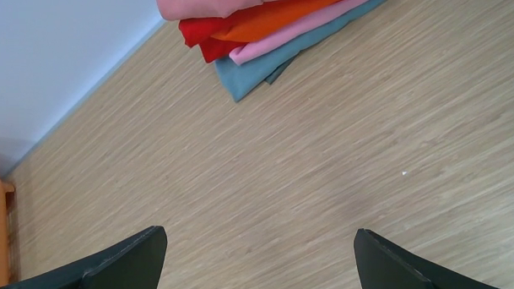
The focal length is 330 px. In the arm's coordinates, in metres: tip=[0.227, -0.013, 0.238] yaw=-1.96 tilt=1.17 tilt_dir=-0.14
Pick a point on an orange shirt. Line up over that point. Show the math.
Orange shirt: pixel (257, 21)
Spot straight below the gripper: (375, 255)
Error right in the image: about -0.091 m
Error up in the image: about 0.258 m
Image right, in the arm's axes = (cos(yaw), sin(yaw)) = (cos(-1.96), sin(-1.96)) = (-0.379, -0.925)
Image up, in the arm's axes = (-sin(yaw), cos(yaw)) = (0.925, -0.379)
Move = error right * image right + error up * image up = -0.091 * (-0.379, -0.925) + 0.258 * (0.925, -0.379) = (0.273, -0.014) m
Goal = tip + move = (0.227, -0.013) + (0.273, -0.014) = (0.500, -0.027) m
Length of the move = sqrt(0.273^2 + (-0.014)^2) = 0.273 m
Already lined up (within 0.02 m)? 0.273 >= 0.02, so no
